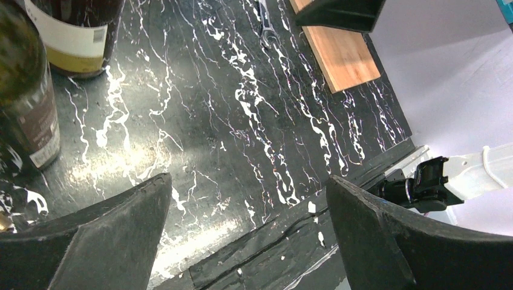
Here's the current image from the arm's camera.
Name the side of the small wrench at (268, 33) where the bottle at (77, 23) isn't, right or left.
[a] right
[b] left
[a]
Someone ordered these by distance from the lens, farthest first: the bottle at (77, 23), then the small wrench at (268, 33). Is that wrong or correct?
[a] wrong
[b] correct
[a]
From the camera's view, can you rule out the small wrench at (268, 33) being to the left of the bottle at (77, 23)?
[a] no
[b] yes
[b]
